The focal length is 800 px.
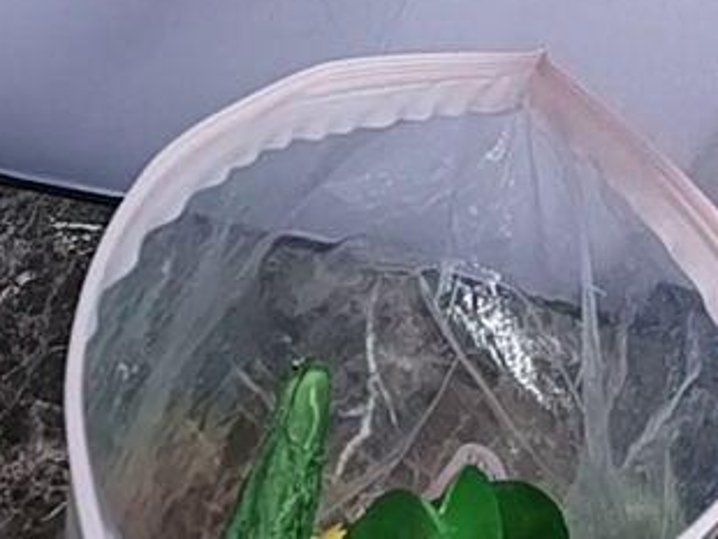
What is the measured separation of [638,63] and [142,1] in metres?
0.38

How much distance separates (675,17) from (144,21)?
40.8cm

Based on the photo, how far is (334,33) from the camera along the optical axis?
1.946ft

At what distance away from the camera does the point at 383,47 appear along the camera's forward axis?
0.59 metres

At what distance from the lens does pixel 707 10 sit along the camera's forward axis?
1.723 feet

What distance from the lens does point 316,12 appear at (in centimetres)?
58.6

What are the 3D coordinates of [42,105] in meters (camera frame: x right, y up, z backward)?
(-0.282, 0.155, -0.675)

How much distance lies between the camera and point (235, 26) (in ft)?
1.98

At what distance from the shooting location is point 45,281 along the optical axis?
1.819 ft

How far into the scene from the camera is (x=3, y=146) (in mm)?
711

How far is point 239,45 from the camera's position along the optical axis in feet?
2.01

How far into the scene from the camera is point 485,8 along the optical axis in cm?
56.0

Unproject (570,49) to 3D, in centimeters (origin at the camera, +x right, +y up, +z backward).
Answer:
(16.1, 16.3, -56.7)

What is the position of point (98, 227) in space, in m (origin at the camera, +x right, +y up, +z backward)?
(-0.207, 0.035, -0.611)
